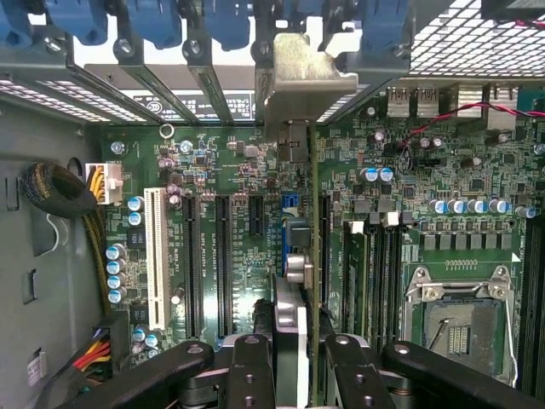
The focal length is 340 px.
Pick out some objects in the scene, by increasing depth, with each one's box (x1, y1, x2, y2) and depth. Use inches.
blue plastic clip: [45, 0, 107, 46]; 3.4 in
blue plastic clip: [127, 0, 182, 49]; 3.4 in
blue plastic clip: [359, 0, 409, 53]; 3.5 in
blue plastic clip: [204, 0, 250, 51]; 3.5 in
metal bracket: [265, 33, 358, 141]; 4.0 in
black cable bundle: [21, 163, 111, 313]; 5.7 in
white power connector: [85, 164, 123, 204]; 7.4 in
white pci slot: [144, 187, 170, 330]; 7.7 in
black ram slot: [249, 195, 265, 236]; 8.0 in
black pcie slot: [215, 196, 233, 337]; 8.0 in
black pcie slot: [318, 196, 331, 306]; 8.1 in
black ram slot: [385, 227, 402, 343]; 8.2 in
black pcie slot: [181, 196, 202, 337]; 8.3 in
metal bracket: [405, 266, 511, 305]; 8.5 in
green motherboard: [102, 115, 545, 383]; 8.6 in
black pcie slot: [517, 219, 545, 400]; 8.9 in

